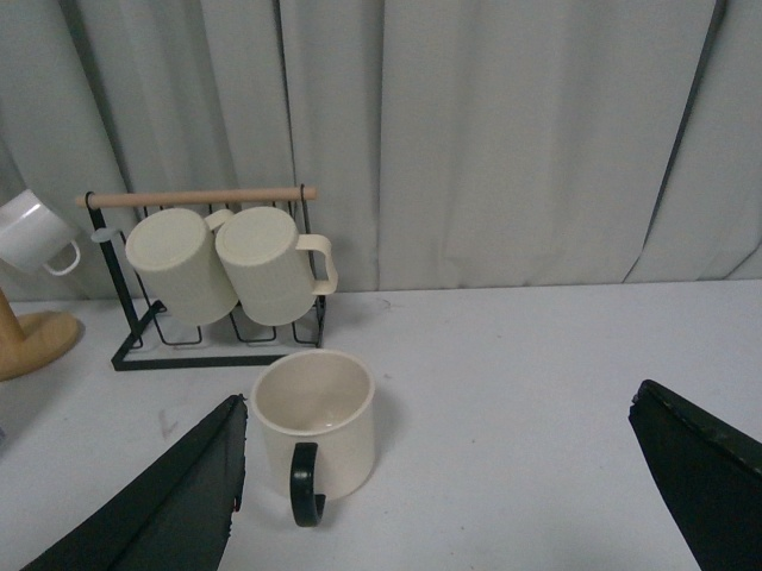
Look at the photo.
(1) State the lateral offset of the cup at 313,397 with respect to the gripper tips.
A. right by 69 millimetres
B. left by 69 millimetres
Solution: B. left by 69 millimetres
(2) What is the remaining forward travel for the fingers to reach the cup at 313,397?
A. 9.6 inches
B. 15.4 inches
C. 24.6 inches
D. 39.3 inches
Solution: A. 9.6 inches
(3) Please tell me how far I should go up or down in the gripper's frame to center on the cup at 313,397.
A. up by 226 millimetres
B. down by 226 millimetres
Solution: B. down by 226 millimetres
